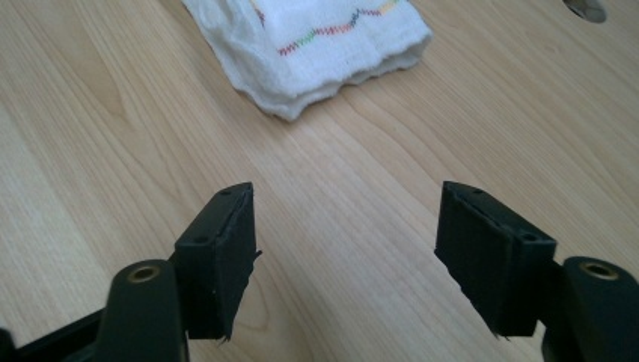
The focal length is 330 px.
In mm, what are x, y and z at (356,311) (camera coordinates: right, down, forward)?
(17, 58, 145)

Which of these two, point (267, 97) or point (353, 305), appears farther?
point (267, 97)

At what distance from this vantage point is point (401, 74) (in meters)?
0.214

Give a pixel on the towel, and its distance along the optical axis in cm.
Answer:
(317, 46), 18.7 cm

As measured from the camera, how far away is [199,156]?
0.520 feet

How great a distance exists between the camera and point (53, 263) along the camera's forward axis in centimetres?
12.6

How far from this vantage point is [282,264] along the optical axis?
14.6 cm

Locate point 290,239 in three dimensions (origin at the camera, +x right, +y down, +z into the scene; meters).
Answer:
(-0.013, 0.027, 0.152)

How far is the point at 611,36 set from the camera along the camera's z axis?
0.297m

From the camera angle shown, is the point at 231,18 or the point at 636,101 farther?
the point at 636,101

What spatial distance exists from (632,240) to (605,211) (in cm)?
2.1

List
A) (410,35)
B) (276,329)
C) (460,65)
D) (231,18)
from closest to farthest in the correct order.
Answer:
(276,329) → (231,18) → (410,35) → (460,65)

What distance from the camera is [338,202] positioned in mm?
165

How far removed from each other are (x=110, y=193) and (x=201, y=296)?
10.1 cm

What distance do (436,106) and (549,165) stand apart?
0.083 meters

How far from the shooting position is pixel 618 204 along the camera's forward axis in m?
0.209

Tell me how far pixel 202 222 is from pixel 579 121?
0.274 meters

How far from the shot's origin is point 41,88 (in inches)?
6.09
